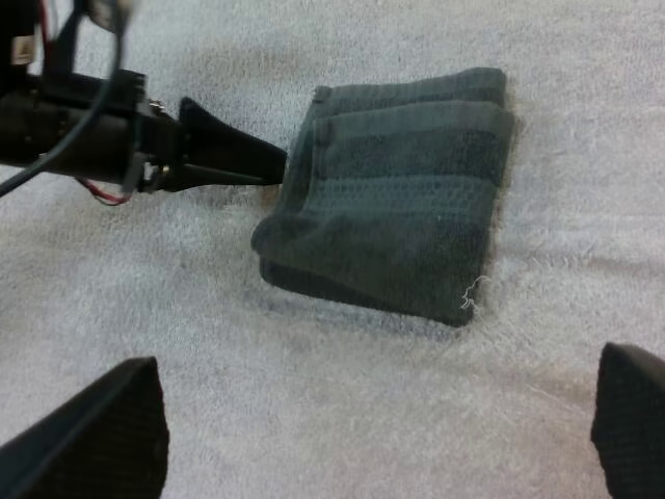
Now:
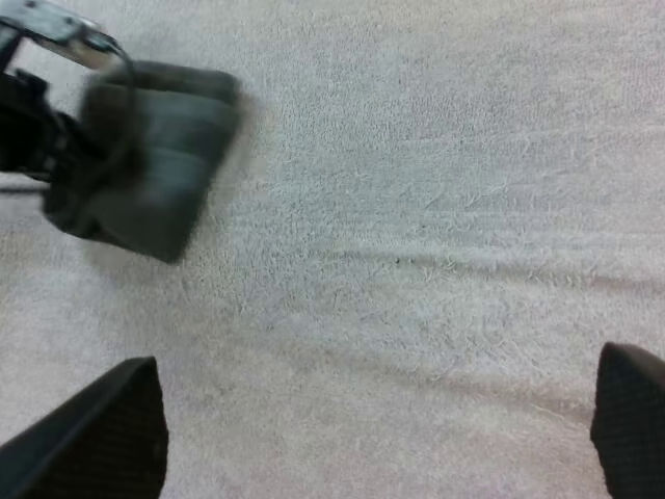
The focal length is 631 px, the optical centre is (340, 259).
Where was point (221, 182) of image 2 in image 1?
hidden
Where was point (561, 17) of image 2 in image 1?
out of view
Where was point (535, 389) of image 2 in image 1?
[530, 369]
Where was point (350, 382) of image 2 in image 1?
[345, 361]
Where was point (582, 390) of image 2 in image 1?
[577, 371]
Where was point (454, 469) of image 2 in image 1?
[448, 449]
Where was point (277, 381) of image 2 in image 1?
[272, 360]
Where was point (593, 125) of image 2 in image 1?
[594, 105]
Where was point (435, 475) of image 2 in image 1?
[429, 455]
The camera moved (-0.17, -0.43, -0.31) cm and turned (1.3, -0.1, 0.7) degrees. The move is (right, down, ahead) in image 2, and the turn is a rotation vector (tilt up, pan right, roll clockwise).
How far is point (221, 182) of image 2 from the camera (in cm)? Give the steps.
In image 1: hidden, so can't triangulate
Depth by eye ≈ 50.3 cm
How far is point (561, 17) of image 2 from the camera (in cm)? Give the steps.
In image 1: out of view, so can't triangulate
Depth by eye ≈ 41.6 cm
